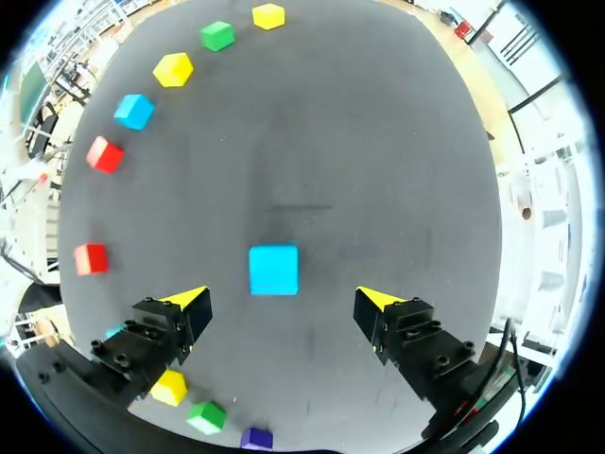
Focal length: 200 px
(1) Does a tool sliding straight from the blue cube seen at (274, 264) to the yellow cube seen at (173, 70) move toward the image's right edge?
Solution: No.
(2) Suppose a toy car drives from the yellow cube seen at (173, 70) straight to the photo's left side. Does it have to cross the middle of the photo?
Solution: No.
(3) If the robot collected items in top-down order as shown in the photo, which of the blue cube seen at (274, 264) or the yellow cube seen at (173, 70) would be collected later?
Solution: The blue cube.
